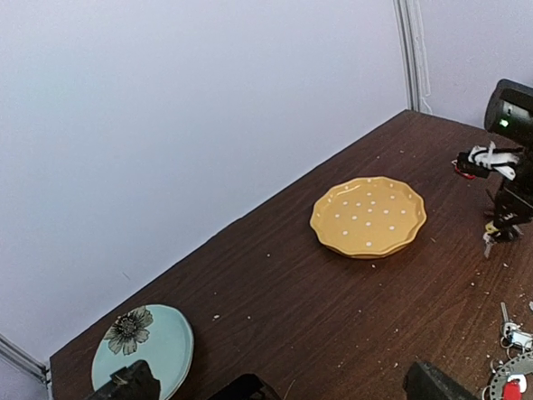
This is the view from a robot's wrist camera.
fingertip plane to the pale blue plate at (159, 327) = 274 mm
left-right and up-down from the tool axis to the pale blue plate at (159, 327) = 202 mm to the left and 253 mm down
